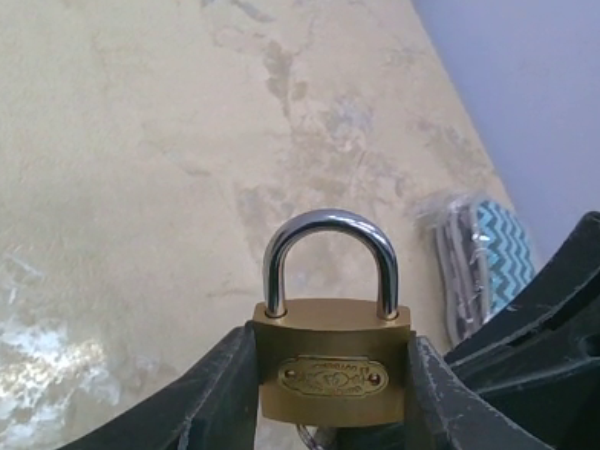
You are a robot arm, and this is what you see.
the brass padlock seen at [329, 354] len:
5.3 cm
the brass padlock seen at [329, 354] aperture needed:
3.7 cm
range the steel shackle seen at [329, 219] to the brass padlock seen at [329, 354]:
3.1 cm
